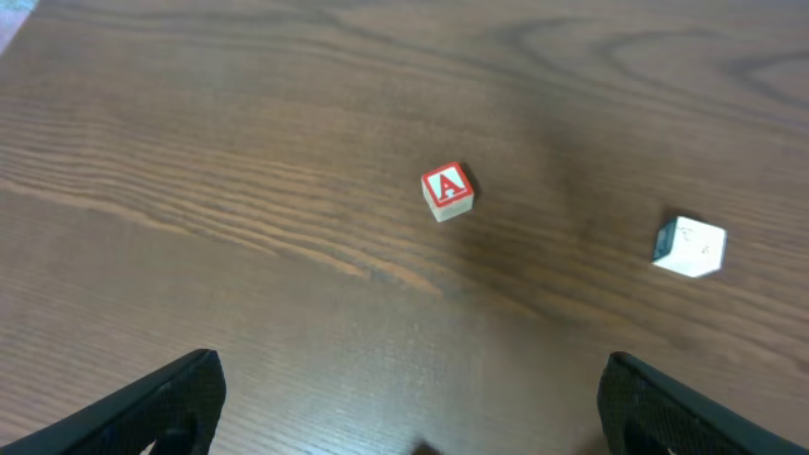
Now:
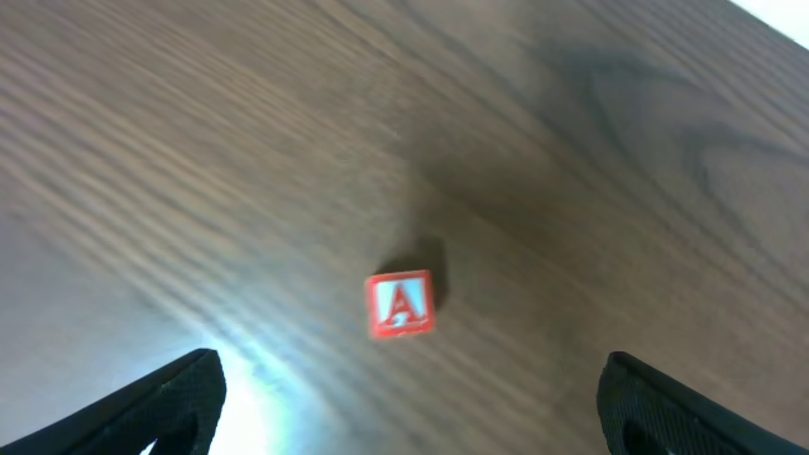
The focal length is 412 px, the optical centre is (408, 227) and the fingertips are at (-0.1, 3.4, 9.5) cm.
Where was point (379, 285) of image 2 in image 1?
[429, 178]
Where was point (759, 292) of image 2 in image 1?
[694, 118]
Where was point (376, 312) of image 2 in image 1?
[433, 193]
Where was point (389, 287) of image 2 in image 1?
[436, 177]
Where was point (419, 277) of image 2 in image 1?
[452, 166]
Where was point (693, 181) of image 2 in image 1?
[614, 70]
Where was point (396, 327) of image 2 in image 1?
[449, 199]
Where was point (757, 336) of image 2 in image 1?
[708, 145]
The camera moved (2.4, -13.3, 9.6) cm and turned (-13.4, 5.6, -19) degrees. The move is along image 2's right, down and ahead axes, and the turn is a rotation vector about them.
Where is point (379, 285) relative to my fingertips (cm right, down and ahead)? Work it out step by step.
Match in image 1: (429, 178)
Lens distortion: small
With the camera's turn undone = (429, 178) rotated by (13.4, -5.6, 19) degrees = (421, 81)
Disparity in y = 81 - 285 = -204 px
Pixels from centre = 81 - 227 = -146 px
Depth = (focal length * move down - pixels from centre * move ahead) / disparity = (412 * (-13.3) - (-146) * 9.6) / (-204) = (-5479.6 - (-1401.6)) / (-204) = -4078 / (-204) = 20.0 cm
Right of the camera = (x - centre x) * depth / focal length = (379 - 408) * 20.0 / 412 = -1.4 cm
Down from the camera = (y - centre y) * depth / focal length = (285 - 227) * 20.0 / 412 = 2.8 cm
Offset = (right, down, depth) - fingertips = (-1.4, 2.8, 20.0) - (-0.1, 3.4, 9.5) = (-1.3, -0.6, 10.5) cm
Between the fingers? no
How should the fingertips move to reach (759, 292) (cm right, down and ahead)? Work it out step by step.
Match in image 1: (694, 118)
Lens distortion: small
With the camera's turn undone = (694, 118) rotated by (13.4, -5.6, 19) degrees = (689, 116)
Disparity in y = 116 - 292 = -176 px
Pixels from centre = 116 - 227 = -111 px
Depth = (focal length * move down - pixels from centre * move ahead) / disparity = (412 * (-13.3) - (-111) * 9.6) / (-176) = (-5479.6 - (-1065.6)) / (-176) = -4414 / (-176) = 25.1 cm
Right of the camera ≈ 21.7 cm
Down from the camera ≈ 4.0 cm
Offset = (right, down, depth) - fingertips = (21.7, 4.0, 25.1) - (-0.1, 3.4, 9.5) = (21.8, 0.6, 15.6) cm
Between the fingers? no
